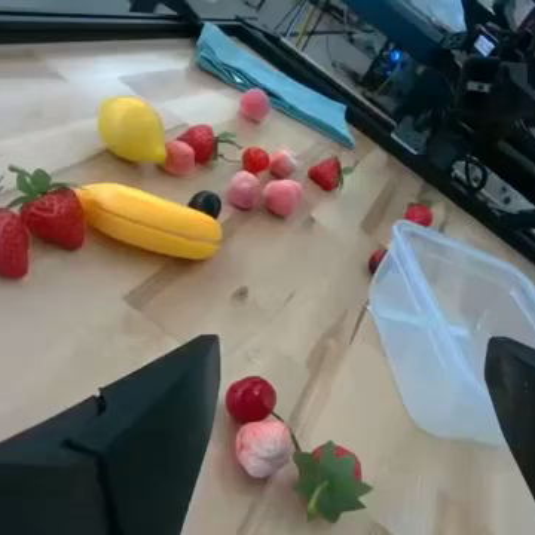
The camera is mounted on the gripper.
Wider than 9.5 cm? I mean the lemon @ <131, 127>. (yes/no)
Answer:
No
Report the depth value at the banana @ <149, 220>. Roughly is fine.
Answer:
It's about 33 cm away.
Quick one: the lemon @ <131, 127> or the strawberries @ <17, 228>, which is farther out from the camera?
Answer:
It's the lemon.
